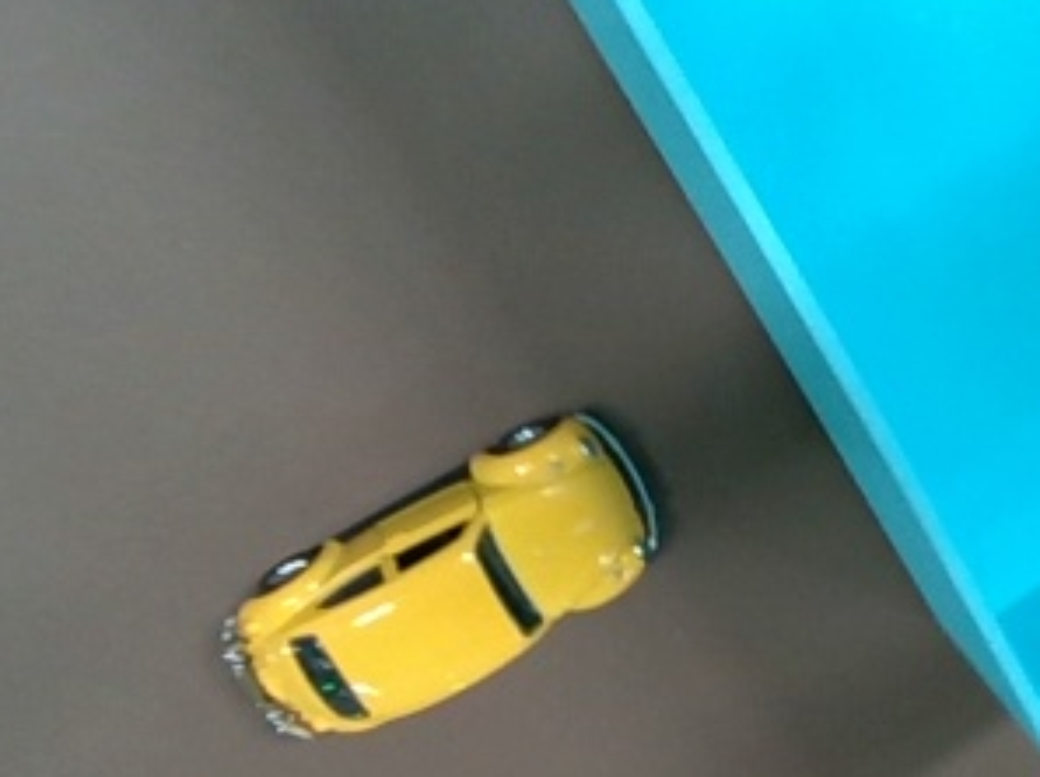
* **grip width for the yellow beetle car at pixel <376, 624>:** 49 millimetres
* **the yellow beetle car at pixel <376, 624> longest visible dimension:** 113 millimetres
